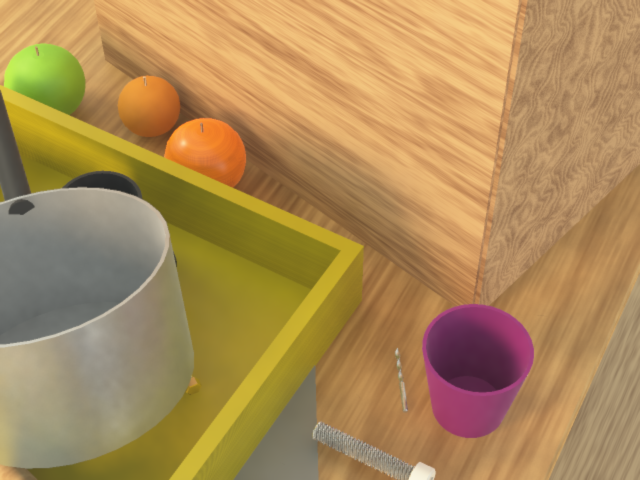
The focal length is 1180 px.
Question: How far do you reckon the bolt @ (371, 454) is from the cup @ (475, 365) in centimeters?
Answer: Best guess: 12.2 centimetres.

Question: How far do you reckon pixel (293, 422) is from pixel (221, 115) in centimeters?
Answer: Best guess: 33.0 centimetres.

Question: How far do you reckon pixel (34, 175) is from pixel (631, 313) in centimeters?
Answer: Best guess: 138.1 centimetres.

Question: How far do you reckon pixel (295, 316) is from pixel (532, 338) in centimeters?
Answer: Best guess: 21.7 centimetres.

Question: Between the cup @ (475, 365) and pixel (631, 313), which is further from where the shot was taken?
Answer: That would be pixel (631, 313).

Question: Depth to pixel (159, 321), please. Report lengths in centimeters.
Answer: Approximately 84.7 centimetres.

